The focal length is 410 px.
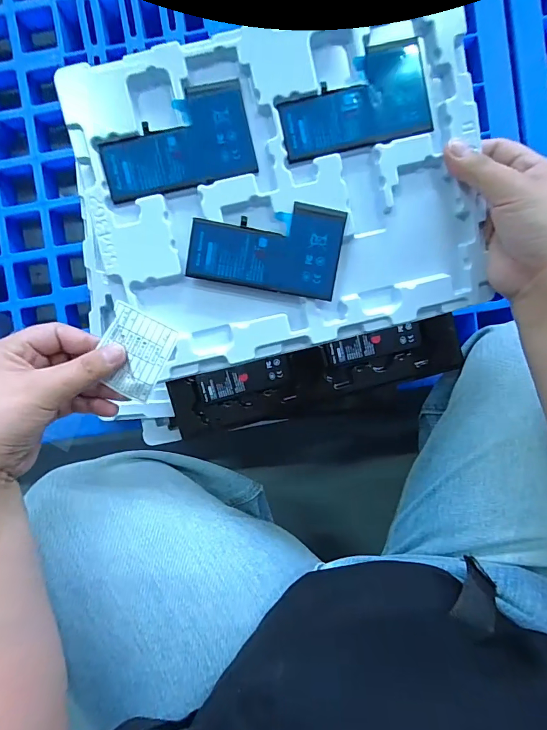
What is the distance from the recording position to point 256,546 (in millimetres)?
362

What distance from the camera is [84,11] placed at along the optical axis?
0.444 meters

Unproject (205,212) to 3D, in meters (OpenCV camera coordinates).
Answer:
(-0.047, -0.106, 0.284)

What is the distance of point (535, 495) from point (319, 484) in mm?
349

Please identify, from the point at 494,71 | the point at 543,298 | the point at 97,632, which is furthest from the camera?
the point at 494,71

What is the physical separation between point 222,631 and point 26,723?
0.442 ft

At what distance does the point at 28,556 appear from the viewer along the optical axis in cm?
25.4

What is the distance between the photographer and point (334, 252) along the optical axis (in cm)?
28.6

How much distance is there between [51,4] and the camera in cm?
44.3

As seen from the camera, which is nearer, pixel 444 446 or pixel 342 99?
pixel 342 99

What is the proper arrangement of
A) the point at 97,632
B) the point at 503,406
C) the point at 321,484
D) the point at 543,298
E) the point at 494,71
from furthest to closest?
1. the point at 321,484
2. the point at 494,71
3. the point at 503,406
4. the point at 97,632
5. the point at 543,298

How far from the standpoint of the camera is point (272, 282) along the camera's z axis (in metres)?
0.288

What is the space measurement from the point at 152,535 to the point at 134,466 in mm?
67

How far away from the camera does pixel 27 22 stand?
1.503 feet

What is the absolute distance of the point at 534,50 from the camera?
1.420 feet

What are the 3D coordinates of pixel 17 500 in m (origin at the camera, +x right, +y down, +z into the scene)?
(-0.160, 0.085, 0.255)

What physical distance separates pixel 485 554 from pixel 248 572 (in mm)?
186

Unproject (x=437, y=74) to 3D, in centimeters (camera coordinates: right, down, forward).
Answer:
(11.5, -20.3, 28.5)

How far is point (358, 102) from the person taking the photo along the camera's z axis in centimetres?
28.1

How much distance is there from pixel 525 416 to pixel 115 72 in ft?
1.270

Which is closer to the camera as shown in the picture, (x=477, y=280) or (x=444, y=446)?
(x=477, y=280)

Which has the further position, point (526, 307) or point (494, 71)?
point (494, 71)

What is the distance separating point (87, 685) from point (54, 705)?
7.3 centimetres
